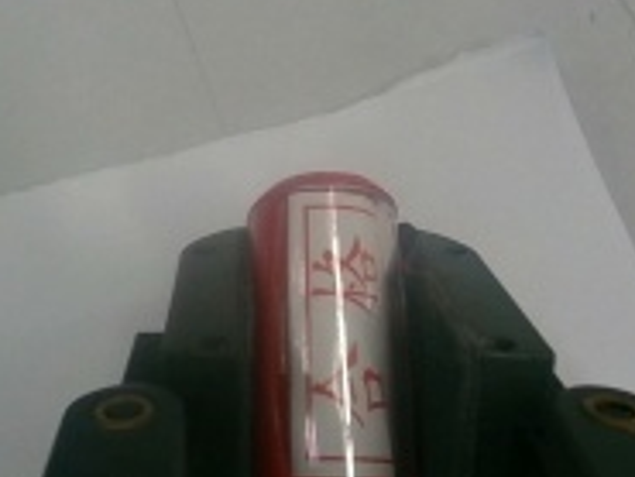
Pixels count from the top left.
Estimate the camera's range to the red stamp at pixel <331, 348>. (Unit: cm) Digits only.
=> 8.7
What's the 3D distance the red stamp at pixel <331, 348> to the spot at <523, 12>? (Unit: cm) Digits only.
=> 10.7
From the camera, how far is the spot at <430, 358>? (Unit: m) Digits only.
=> 0.084
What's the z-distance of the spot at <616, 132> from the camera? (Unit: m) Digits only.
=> 0.155
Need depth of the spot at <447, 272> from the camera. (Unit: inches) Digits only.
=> 3.5
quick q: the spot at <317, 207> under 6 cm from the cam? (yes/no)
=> No.
